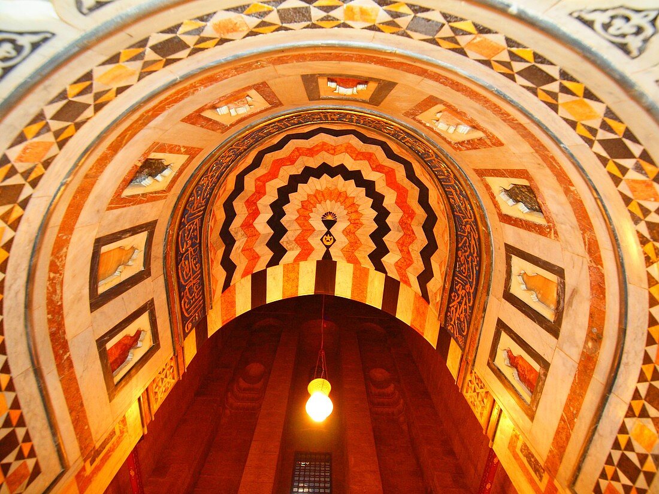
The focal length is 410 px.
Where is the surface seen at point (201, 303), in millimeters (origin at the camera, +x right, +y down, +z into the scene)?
(-1421, 626, 4551)

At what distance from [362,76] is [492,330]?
2.50 meters

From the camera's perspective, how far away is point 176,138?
9.05 ft

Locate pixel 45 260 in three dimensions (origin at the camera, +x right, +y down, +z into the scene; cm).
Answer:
(-157, 7, 227)

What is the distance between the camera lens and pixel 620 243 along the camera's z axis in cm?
206

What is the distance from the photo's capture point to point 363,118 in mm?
3549

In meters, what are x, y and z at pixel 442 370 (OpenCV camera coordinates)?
(2.07, 2.28, 7.52)

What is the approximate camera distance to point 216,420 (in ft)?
25.2

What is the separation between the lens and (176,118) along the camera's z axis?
8.21 ft

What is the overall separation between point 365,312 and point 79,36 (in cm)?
987

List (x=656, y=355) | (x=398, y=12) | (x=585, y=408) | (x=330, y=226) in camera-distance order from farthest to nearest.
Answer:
(x=330, y=226)
(x=585, y=408)
(x=656, y=355)
(x=398, y=12)

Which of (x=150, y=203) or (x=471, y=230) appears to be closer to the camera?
(x=150, y=203)

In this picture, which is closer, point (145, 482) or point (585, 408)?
point (585, 408)

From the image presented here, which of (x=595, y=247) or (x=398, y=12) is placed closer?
(x=398, y=12)

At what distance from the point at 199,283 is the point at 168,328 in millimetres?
621

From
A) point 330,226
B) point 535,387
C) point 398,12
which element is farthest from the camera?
point 330,226

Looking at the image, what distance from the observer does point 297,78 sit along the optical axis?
2592mm

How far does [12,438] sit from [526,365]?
3498 mm

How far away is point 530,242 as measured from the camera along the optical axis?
9.95 ft

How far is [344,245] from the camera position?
5.39 metres

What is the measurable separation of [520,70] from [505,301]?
2.21 metres

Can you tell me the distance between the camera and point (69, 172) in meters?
2.02

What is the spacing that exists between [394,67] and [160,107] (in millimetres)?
1290
